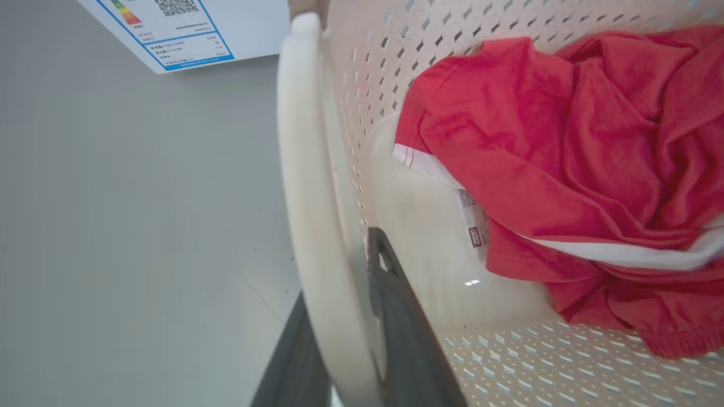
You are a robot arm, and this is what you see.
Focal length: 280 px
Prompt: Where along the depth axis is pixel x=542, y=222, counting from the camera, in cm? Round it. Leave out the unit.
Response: 17

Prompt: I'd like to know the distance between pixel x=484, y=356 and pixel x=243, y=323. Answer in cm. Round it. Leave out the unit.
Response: 18

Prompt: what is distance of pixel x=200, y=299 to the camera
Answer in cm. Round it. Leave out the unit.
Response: 22

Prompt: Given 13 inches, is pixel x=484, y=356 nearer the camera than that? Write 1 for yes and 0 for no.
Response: 1

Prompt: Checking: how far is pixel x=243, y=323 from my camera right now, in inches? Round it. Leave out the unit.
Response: 9

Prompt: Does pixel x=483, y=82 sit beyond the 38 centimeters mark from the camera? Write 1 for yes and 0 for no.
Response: 0

